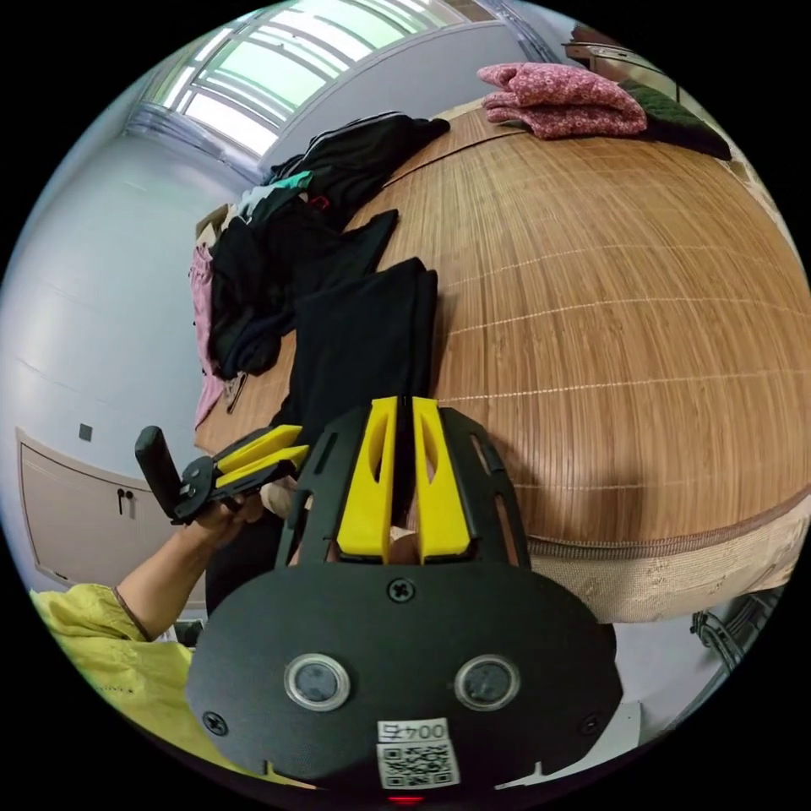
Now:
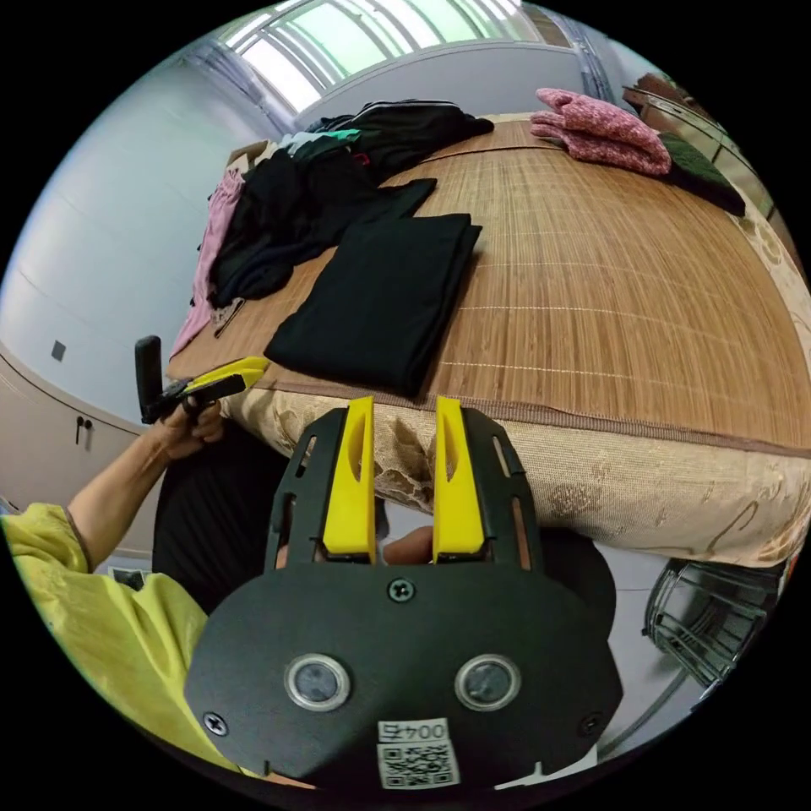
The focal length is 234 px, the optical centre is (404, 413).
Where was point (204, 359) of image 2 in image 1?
[225, 433]
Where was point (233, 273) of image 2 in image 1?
[229, 349]
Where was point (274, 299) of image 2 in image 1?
[269, 378]
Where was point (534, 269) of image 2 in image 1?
[516, 329]
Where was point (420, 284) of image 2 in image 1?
[385, 380]
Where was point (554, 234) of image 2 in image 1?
[538, 261]
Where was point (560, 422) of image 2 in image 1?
[544, 550]
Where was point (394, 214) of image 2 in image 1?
[359, 267]
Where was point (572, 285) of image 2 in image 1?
[567, 346]
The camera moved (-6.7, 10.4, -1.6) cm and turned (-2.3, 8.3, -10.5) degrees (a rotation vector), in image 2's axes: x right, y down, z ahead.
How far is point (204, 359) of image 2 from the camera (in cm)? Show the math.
In image 1: (225, 433)
Lens distortion: too large to triangulate
Estimated depth: about 59.6 cm
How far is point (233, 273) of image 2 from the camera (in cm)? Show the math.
In image 1: (229, 349)
Lens distortion: too large to triangulate
Estimated depth: about 54.9 cm
